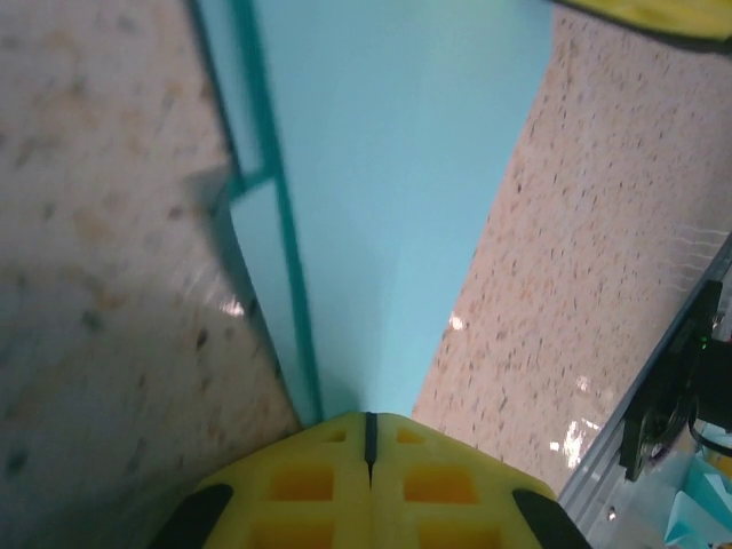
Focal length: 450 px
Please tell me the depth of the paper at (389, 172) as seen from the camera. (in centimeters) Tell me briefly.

About 8.7 cm from the camera.

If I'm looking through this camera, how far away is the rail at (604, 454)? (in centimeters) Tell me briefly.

Approximately 27.0 cm.

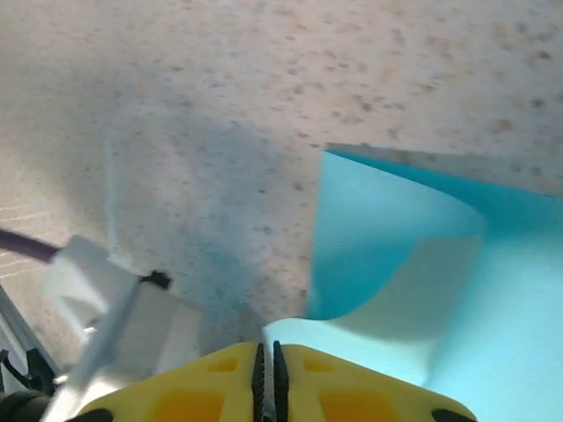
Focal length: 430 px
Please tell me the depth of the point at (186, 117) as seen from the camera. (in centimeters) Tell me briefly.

About 20.6 cm from the camera.

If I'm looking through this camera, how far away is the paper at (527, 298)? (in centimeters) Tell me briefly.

Approximately 11.5 cm.

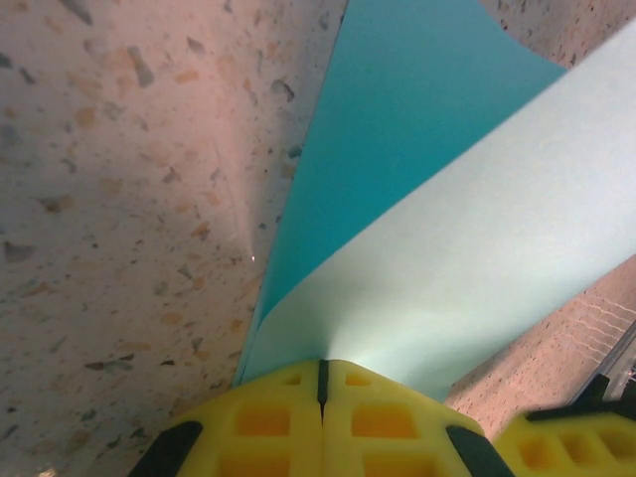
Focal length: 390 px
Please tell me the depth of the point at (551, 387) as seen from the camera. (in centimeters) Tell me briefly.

About 27.3 cm from the camera.

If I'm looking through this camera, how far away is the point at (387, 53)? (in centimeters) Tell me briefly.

Approximately 7.3 cm.

